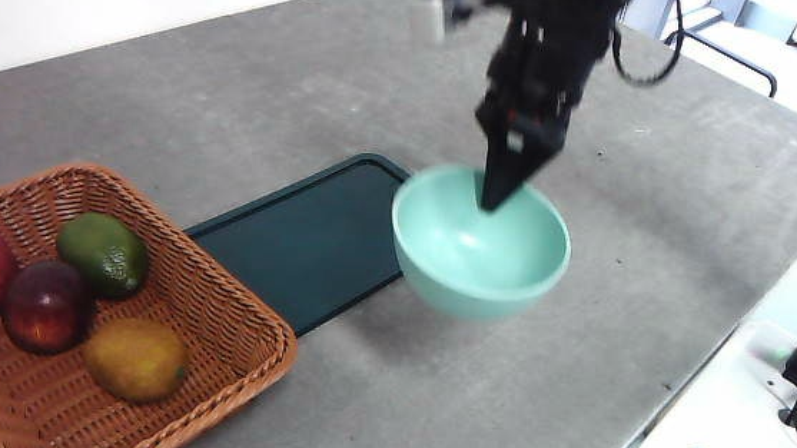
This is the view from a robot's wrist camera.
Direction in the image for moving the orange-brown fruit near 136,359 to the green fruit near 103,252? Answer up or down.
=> Up.
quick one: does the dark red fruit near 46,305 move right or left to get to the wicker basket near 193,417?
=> Right.
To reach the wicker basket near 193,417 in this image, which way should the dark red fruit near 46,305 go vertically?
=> Down.
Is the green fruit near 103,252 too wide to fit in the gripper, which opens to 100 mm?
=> No.
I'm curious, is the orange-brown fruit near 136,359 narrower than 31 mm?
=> No.
